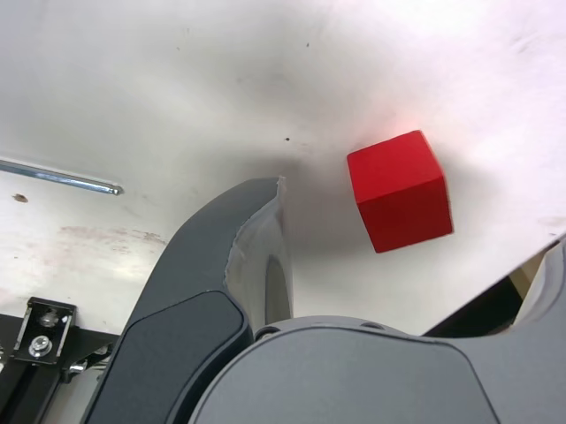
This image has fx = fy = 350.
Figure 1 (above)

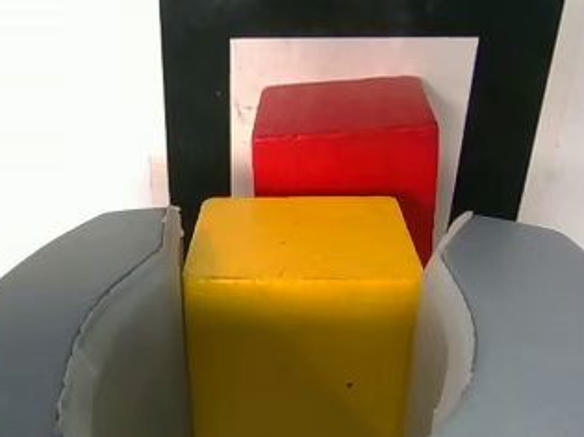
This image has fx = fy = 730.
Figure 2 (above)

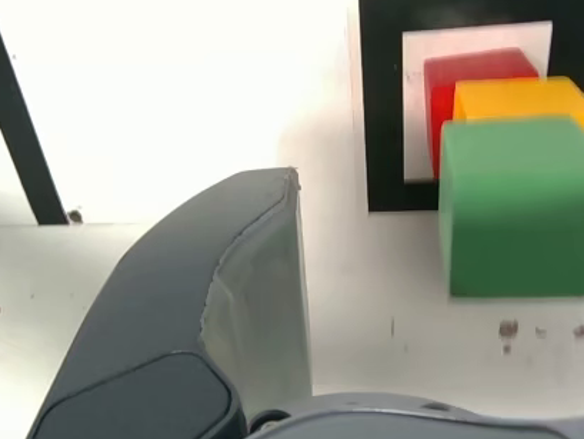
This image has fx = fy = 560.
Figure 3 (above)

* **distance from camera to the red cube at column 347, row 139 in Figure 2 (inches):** 6
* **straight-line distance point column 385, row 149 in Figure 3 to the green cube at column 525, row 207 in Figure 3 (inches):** 5
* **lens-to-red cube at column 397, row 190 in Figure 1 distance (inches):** 6
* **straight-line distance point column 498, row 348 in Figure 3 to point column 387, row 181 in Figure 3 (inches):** 5
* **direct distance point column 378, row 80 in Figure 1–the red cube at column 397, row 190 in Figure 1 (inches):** 2
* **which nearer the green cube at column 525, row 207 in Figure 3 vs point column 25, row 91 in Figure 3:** green cube at column 525, row 207 in Figure 3
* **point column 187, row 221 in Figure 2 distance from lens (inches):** 8
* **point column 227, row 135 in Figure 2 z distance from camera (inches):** 8
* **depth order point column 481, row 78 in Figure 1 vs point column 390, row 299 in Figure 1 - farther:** point column 390, row 299 in Figure 1
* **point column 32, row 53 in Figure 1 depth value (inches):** 6
